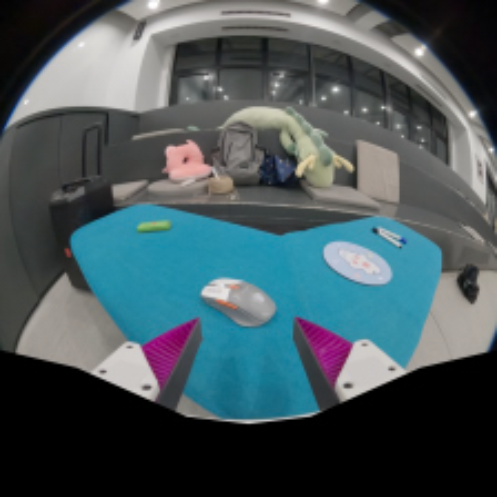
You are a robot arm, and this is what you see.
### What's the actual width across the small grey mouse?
Something like 61 millimetres.

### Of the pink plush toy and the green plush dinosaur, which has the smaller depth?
The nearer one is the green plush dinosaur.

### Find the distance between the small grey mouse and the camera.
Looks like 286 millimetres.

